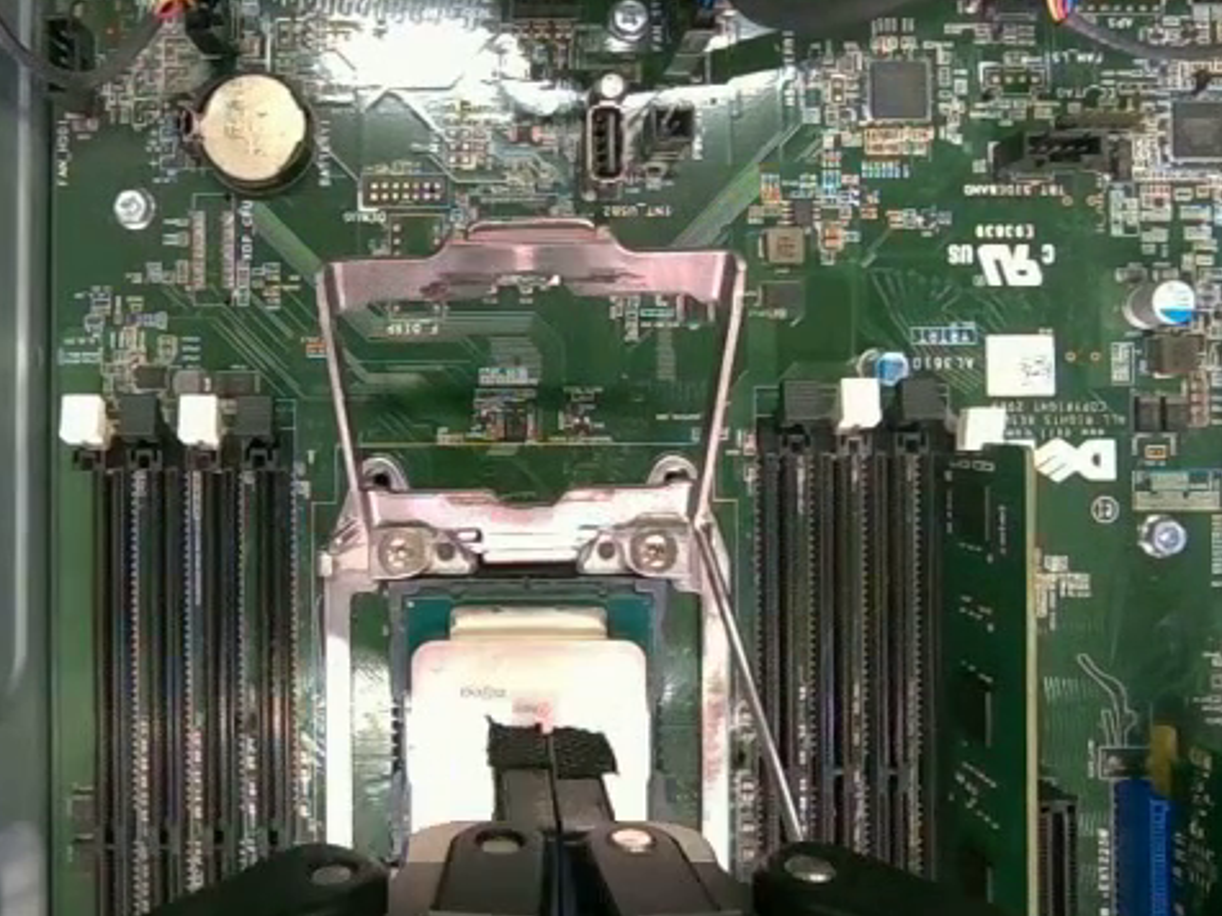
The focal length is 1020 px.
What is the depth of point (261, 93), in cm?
18.9
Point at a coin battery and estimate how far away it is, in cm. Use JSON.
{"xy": [248, 129], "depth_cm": 18.9}
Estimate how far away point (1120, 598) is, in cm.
19.3
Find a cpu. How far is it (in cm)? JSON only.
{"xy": [518, 662], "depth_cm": 18.3}
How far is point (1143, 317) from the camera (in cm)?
19.1
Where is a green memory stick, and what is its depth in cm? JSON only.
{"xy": [986, 652], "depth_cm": 17.2}
